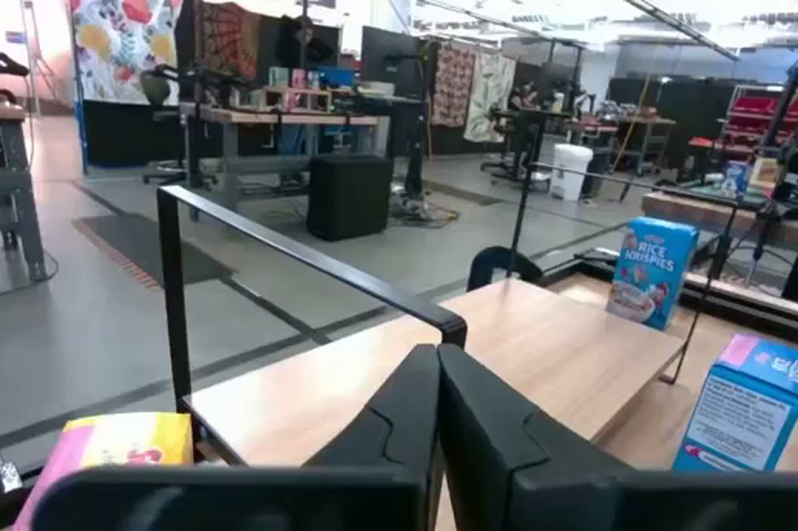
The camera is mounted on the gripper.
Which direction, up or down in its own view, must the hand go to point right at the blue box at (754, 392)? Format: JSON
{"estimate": "down"}
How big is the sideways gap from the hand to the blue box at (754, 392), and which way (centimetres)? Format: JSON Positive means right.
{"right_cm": 17.7}
